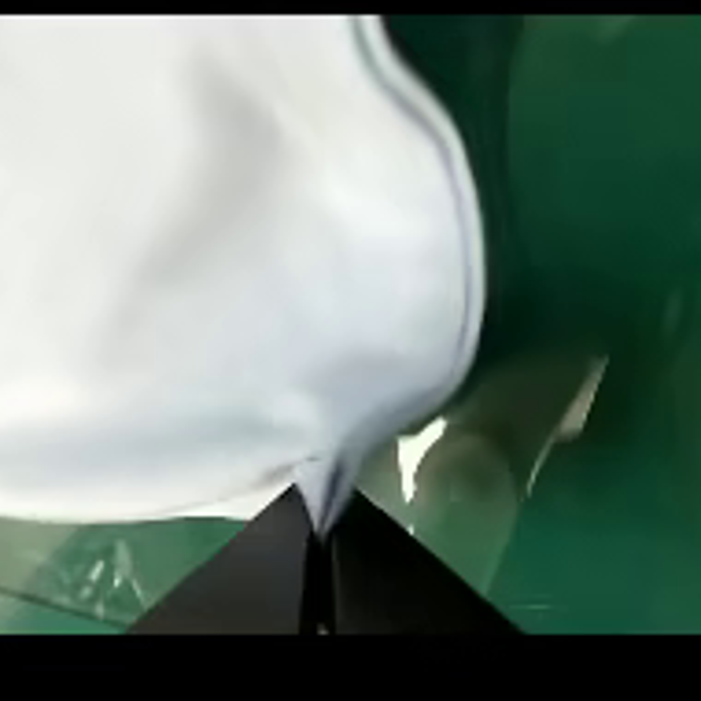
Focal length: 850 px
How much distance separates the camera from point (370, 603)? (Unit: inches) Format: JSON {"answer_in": 4.4}
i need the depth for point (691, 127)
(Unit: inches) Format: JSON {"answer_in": 6.0}
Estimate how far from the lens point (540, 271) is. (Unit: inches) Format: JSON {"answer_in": 6.8}
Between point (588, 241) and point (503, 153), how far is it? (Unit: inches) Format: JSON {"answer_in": 1.0}
